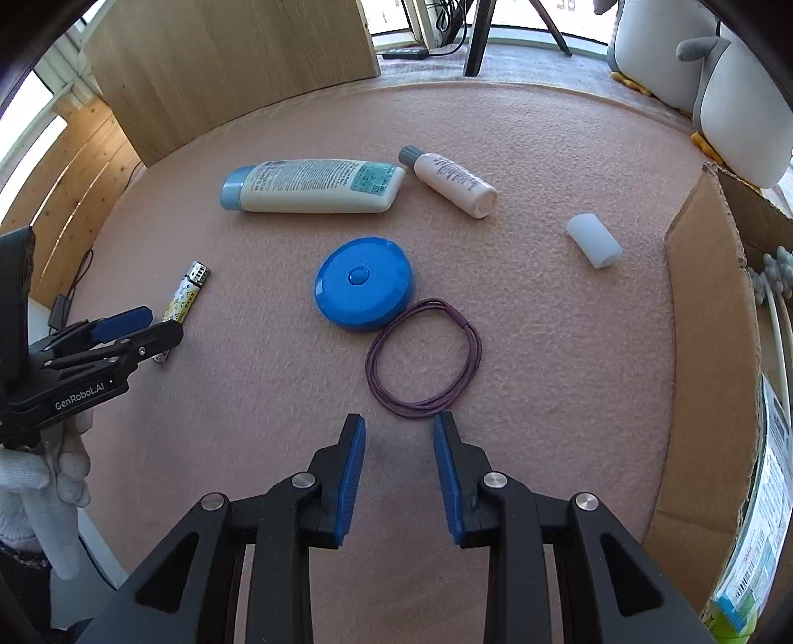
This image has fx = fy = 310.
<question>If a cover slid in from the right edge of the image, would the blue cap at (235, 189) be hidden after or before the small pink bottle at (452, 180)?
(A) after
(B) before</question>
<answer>A</answer>
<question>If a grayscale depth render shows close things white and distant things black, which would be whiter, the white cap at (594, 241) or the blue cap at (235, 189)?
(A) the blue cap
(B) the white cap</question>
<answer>B</answer>
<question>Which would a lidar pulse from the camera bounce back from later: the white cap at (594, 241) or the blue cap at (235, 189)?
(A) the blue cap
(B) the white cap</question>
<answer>A</answer>
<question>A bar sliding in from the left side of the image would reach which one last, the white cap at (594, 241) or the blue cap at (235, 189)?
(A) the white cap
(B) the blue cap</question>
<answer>A</answer>
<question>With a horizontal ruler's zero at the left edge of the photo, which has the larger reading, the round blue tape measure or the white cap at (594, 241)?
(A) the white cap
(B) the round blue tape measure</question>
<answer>A</answer>
